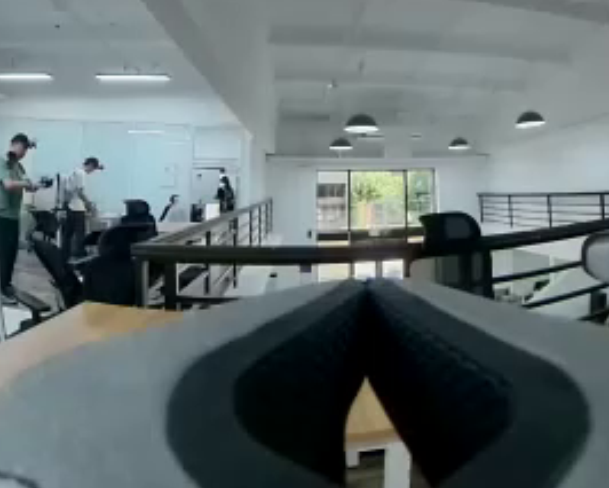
Prompt: From where the camera is, is the spot at pixel (307, 21) the more distant one compared to the spot at pixel (465, 246)? Return a boolean.
Response: true

Prompt: please estimate depth for the spot at pixel (436, 17)
Roughly is fine.
Response: 12ft or so.

Prompt: Find the distance between the spot at pixel (269, 10) and the camera. Roughly is fine.
Response: The spot at pixel (269, 10) sits about 12ft away.

Prompt: Distance, the spot at pixel (269, 10) to the spot at pixel (468, 182)? Roughly is fine.
Response: ~16ft

Prompt: Depth-wise, the spot at pixel (468, 182) or the spot at pixel (104, 92): which comes first?
Response: Should be the spot at pixel (104, 92).

Prompt: Compute the norm of the vector from the spot at pixel (436, 17) to the spot at pixel (104, 92). Roughly is fine.
Response: About 18ft apart.

